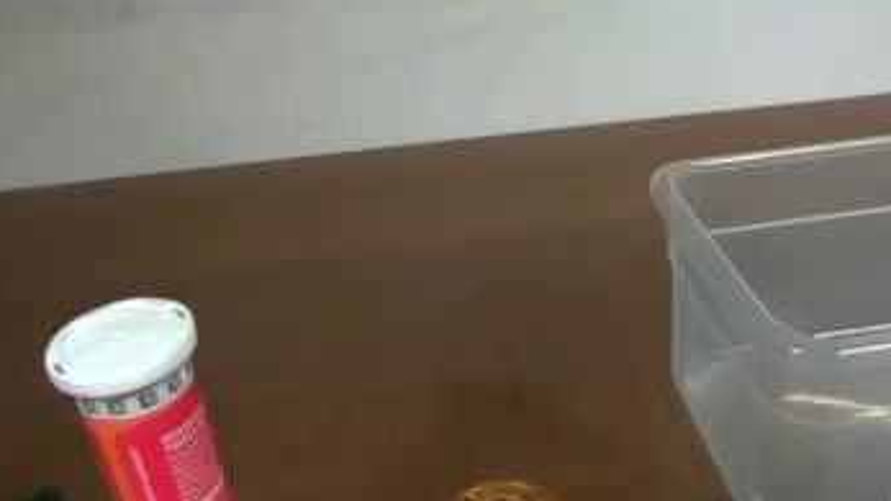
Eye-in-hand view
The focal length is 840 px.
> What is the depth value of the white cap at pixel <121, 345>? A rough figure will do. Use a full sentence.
From where the picture was taken, the white cap at pixel <121, 345> is about 20 centimeters away.
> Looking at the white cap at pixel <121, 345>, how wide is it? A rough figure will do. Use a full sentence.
The breadth of the white cap at pixel <121, 345> is about 3 centimeters.
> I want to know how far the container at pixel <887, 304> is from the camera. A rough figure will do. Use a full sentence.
Looking through the camera, the container at pixel <887, 304> is about 39 centimeters away.
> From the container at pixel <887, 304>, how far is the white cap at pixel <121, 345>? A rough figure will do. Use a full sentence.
The container at pixel <887, 304> and the white cap at pixel <121, 345> are 34 centimeters apart.
